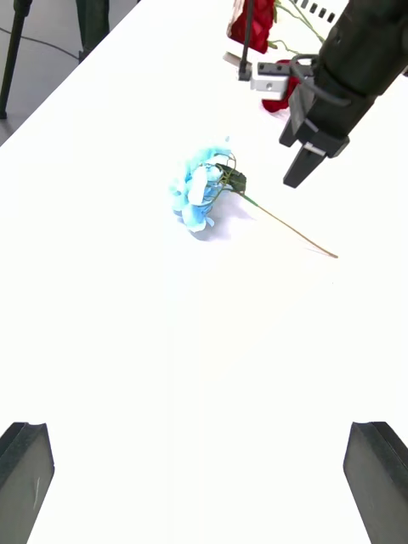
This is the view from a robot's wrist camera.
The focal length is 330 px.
[request] Judging from the image, how far is the surface at (183, 228) from the surface at (50, 500)?
1) 36.1cm
2) 25.1cm
[reply] 1
[request] How far back from the lens is the surface at (346, 32)?
1) 8.3cm
2) 20.5cm
3) 32.2cm
4) 13.0cm
[reply] 3
[request] Measured from the camera, is the surface at (44, 315) farther than the surface at (183, 228)?
1) No
2) Yes
[reply] 1
[request] Which is the more distant of the surface at (161, 299) and the surface at (225, 90)?
1) the surface at (225, 90)
2) the surface at (161, 299)
[reply] 1
[request] Which of the surface at (50, 500) and the surface at (215, 150) is at the front, depth-wise?
1) the surface at (50, 500)
2) the surface at (215, 150)
[reply] 1
